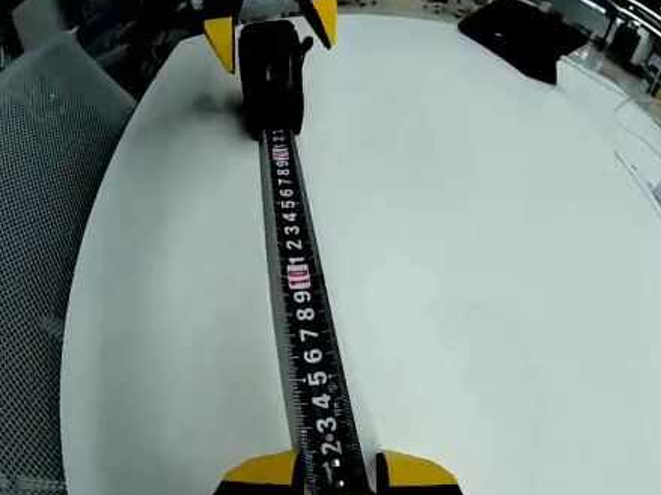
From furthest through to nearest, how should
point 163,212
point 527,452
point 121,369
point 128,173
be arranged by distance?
point 128,173, point 163,212, point 121,369, point 527,452

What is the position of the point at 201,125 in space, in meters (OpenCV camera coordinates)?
(-0.115, -0.112, 0.255)

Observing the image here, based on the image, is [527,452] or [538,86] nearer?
[527,452]

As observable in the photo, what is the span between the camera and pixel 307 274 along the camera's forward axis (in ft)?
0.508

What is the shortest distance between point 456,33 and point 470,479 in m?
0.658

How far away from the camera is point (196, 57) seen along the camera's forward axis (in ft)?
1.223

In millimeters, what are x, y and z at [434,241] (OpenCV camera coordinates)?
(61, -5, 181)

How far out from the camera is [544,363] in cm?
13.8

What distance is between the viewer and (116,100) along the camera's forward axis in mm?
288

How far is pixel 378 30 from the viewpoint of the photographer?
0.425m

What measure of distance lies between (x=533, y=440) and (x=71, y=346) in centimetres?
26.5

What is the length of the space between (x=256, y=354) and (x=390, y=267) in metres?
0.084

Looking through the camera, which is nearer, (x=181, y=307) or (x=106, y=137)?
(x=181, y=307)

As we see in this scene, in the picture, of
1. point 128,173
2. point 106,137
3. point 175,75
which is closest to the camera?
point 128,173

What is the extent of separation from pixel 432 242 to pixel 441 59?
0.327 meters

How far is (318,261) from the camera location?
0.528ft

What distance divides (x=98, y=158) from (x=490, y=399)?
37.4 cm

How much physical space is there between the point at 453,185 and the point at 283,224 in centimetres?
12.2

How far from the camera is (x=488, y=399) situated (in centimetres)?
12.9

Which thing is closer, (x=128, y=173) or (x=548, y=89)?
(x=128, y=173)

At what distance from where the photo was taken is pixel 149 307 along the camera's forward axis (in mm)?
155

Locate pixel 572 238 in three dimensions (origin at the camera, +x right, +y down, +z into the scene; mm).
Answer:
(182, -14, 191)

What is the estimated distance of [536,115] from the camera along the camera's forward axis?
29.8cm
